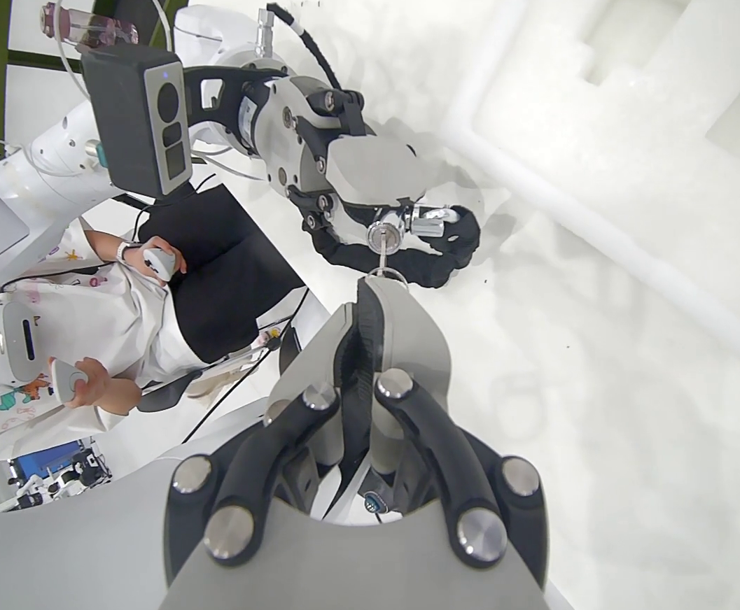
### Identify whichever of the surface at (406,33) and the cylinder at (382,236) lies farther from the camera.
surface at (406,33)

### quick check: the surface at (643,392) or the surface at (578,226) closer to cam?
surface at (578,226)

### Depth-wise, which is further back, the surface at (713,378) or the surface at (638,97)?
surface at (713,378)

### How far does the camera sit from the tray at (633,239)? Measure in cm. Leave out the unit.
19.1

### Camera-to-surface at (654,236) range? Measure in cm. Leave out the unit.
18.5

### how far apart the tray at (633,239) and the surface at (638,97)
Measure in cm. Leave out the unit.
7.8

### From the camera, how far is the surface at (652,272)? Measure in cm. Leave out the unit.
18.9

